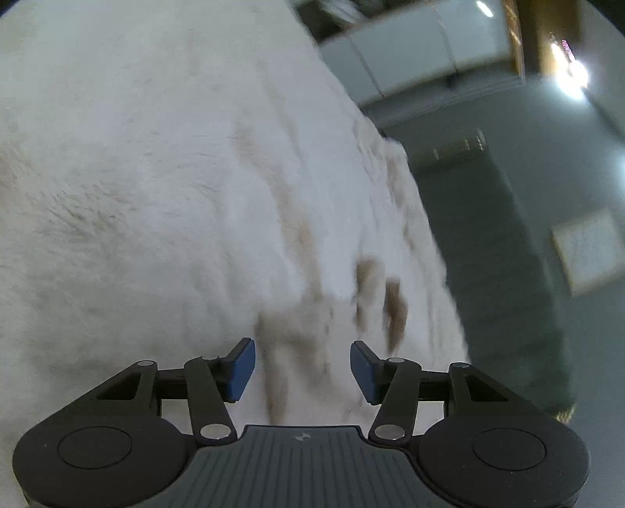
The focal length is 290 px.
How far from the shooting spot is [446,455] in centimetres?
4.7

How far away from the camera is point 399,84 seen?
5.272 feet

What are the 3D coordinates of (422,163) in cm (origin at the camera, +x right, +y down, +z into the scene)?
(69.6, -61.8, 151.2)

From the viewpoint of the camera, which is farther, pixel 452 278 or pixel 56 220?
pixel 452 278

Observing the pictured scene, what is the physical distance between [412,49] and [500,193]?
41.14 inches

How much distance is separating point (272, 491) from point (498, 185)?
1.713 meters

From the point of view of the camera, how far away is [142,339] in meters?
0.129

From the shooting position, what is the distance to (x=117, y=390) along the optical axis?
7.2cm

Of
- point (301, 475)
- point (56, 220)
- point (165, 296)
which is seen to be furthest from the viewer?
point (165, 296)

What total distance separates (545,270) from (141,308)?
62.78 inches

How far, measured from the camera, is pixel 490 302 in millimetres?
1184

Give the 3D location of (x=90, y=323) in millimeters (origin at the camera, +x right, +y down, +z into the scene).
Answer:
(-96, 24, 106)

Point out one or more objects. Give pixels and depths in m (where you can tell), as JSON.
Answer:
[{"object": "garment", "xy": [313, 324]}, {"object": "white wardrobe", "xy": [410, 59], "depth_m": 1.420}, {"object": "white fleece bedspread", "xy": [137, 195], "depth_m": 0.145}, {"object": "grey upholstered headboard", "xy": [504, 297], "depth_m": 1.151}]

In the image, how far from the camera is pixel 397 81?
5.195 feet

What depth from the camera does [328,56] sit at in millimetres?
1405

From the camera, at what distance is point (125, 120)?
0.142m
